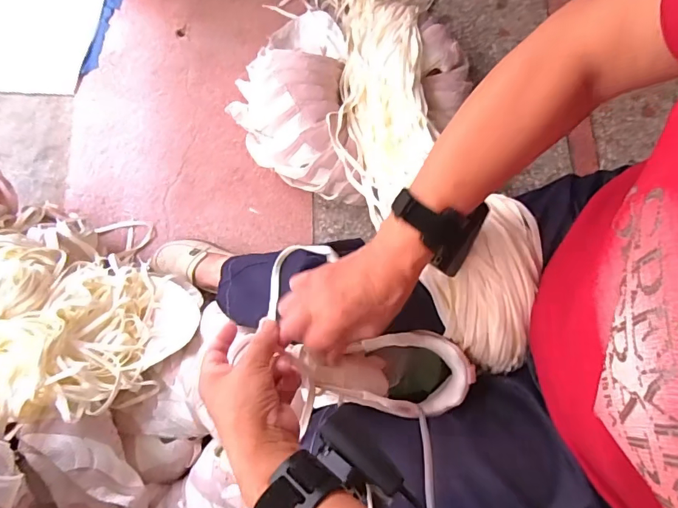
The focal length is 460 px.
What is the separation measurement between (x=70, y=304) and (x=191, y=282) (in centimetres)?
18.7

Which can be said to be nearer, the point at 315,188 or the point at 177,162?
the point at 315,188

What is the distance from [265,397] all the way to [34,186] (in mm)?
887

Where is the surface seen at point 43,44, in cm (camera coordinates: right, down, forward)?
(-81.0, -57.9, 127.5)

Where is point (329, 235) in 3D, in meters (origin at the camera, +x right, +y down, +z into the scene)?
(-0.018, -0.037, 0.898)

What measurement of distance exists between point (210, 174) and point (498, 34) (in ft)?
2.291

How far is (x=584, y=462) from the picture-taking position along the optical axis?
377 millimetres

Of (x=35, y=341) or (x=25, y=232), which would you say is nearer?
(x=35, y=341)

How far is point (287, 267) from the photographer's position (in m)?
0.542

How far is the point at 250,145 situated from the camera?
33.83 inches

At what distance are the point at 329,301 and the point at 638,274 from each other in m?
0.209

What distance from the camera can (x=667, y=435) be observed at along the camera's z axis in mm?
185

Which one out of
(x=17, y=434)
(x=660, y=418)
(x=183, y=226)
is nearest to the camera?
(x=660, y=418)

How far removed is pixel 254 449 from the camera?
31.1 cm

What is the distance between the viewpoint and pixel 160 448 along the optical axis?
0.722 metres

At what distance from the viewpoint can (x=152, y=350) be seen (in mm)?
717

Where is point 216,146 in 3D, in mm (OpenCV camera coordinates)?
(-251, -224, 946)

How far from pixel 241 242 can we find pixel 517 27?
76.9cm

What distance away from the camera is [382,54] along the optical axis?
0.811 metres

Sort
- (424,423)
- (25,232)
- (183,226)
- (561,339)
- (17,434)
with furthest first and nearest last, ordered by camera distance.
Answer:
1. (183,226)
2. (25,232)
3. (17,434)
4. (424,423)
5. (561,339)

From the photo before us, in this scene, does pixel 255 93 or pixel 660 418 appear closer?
pixel 660 418

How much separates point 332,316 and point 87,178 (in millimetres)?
813

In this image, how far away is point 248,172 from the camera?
36.54 inches
